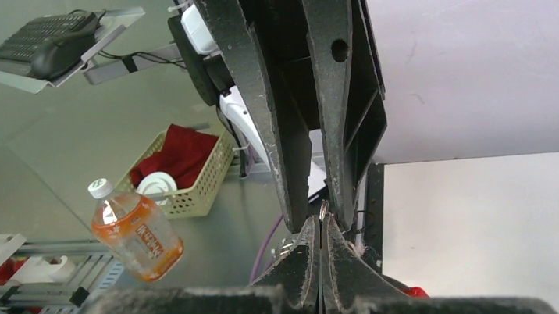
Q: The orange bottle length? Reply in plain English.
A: I make the orange bottle about 197 millimeters.
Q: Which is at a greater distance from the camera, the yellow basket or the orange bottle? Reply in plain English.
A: The yellow basket is further away.
